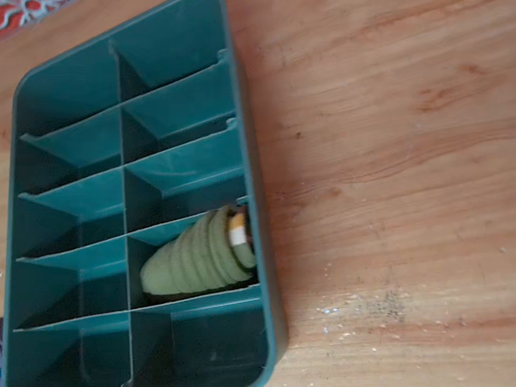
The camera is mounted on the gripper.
Question: Which direction, right or left, would a camera pan that heads away from the teal divided tray at pixel (60,88)?
Answer: right

Question: Would tapping the teal divided tray at pixel (60,88) from the left move it closer to the middle of the image?
Answer: yes

